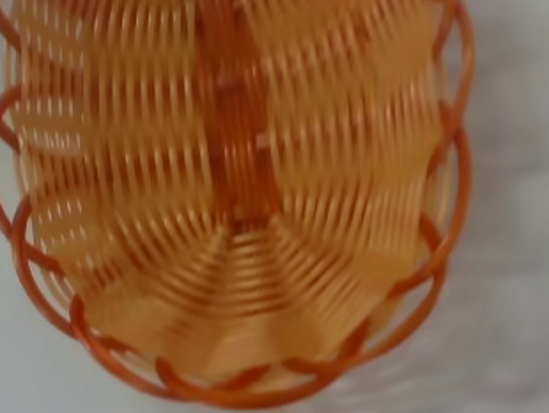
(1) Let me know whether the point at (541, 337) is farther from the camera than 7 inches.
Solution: yes
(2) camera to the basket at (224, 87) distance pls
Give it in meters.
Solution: 0.295 meters
